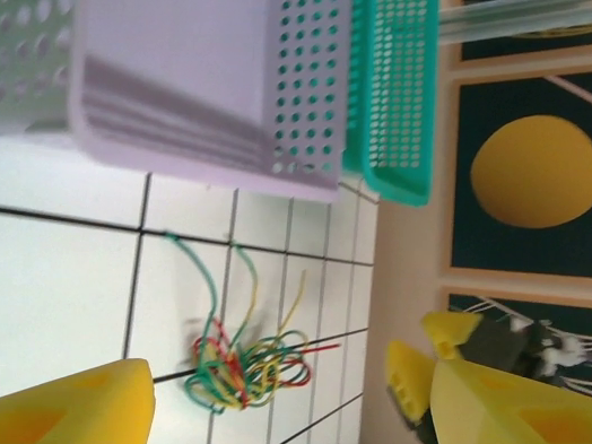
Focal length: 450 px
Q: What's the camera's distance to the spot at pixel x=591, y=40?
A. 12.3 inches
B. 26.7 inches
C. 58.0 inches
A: B. 26.7 inches
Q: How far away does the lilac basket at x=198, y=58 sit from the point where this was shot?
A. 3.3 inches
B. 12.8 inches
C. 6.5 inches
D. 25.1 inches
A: B. 12.8 inches
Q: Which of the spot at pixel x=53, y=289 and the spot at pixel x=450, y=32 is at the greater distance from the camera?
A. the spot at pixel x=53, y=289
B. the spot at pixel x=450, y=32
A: B. the spot at pixel x=450, y=32
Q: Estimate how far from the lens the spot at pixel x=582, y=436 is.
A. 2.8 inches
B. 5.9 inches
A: A. 2.8 inches
